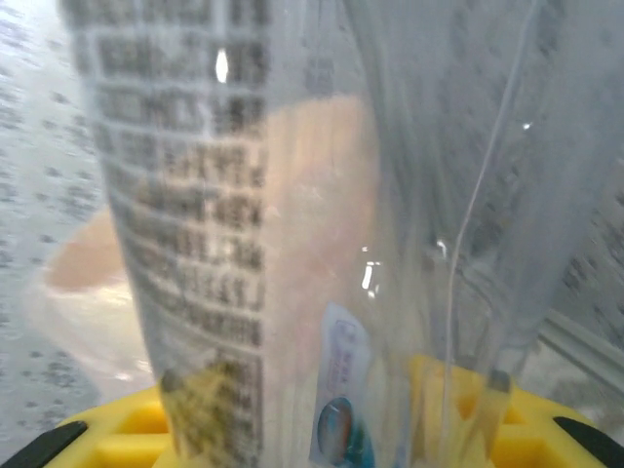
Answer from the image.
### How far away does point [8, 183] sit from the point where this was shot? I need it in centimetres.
44.2

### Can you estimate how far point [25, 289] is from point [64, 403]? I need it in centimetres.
19.5

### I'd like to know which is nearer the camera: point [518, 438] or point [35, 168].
point [518, 438]

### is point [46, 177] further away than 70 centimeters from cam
no

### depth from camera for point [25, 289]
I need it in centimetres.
48.8

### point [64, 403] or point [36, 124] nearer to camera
point [36, 124]

